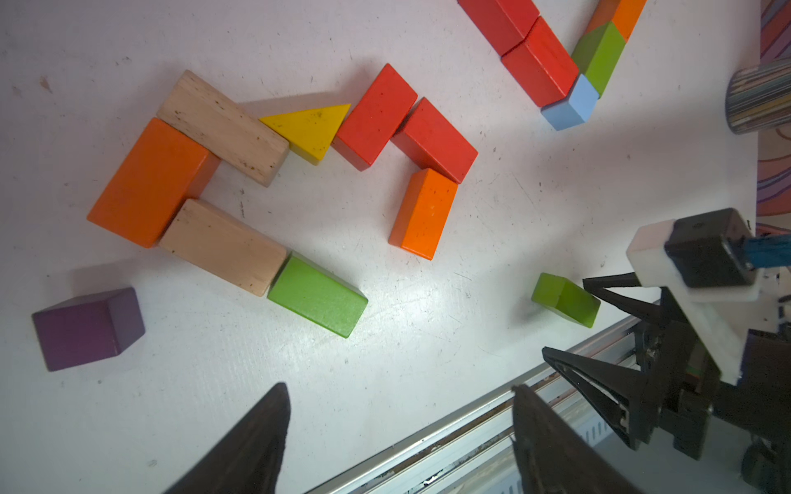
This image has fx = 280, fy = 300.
What two moves in the plane normal to the approach direction would put the TCP in line with the orange brick at (x=423, y=213)?
Options: 20 mm right and 14 mm up | 20 mm left and 14 mm up
20 mm right and 14 mm up
What two moves in the plane normal to the approach direction would put the TCP in line with the yellow wedge at (x=310, y=130)?
Options: 52 mm left and 69 mm down | 52 mm left and 69 mm up | 52 mm right and 69 mm down | 52 mm right and 69 mm up
52 mm left and 69 mm up
How far must the arm move sideways so the gripper is aligned with the purple cube at (x=85, y=327)?
Options: 159 mm left | 159 mm right
159 mm left
Work out how far the gripper fingertips are from the green brick at (x=318, y=294).
Options: 462 mm | 102 mm | 279 mm | 169 mm
102 mm
What's the along-axis gap between the gripper tips and the yellow wedge at (x=310, y=130)?
Options: 119 mm | 255 mm
119 mm
